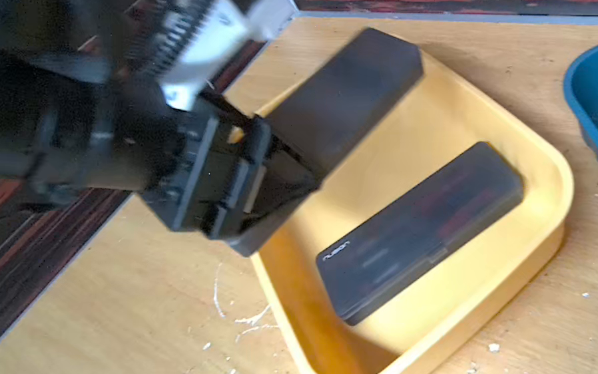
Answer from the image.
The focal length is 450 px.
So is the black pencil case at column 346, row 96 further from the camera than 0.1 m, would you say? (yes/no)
yes
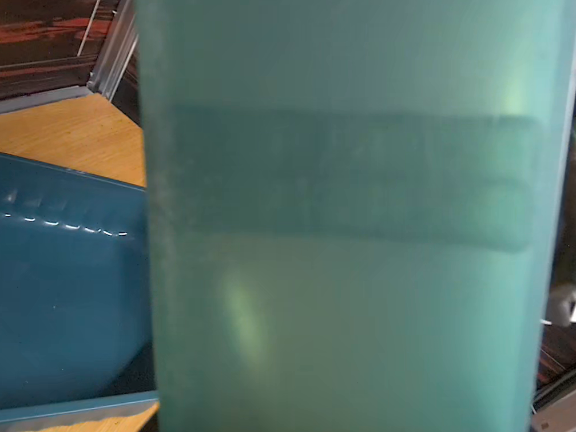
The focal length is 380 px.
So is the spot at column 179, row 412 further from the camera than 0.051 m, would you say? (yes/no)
yes
